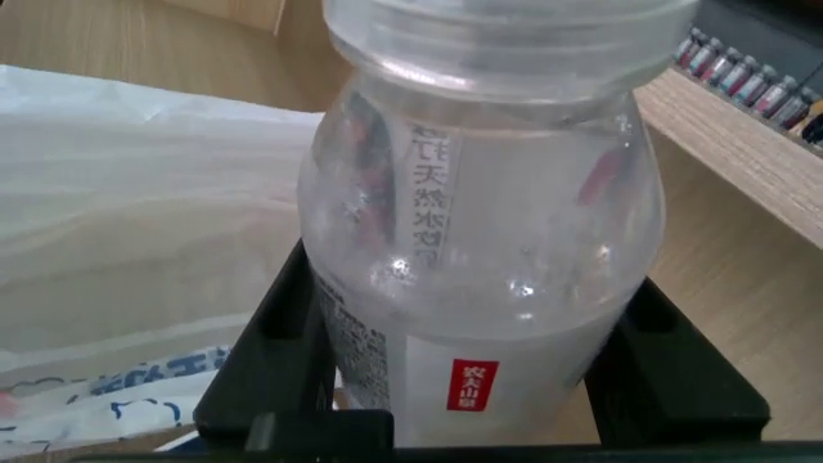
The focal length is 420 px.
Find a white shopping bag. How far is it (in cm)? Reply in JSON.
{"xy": [149, 172], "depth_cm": 27.3}
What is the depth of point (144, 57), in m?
0.528
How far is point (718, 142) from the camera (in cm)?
19.9
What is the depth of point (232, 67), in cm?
61.6
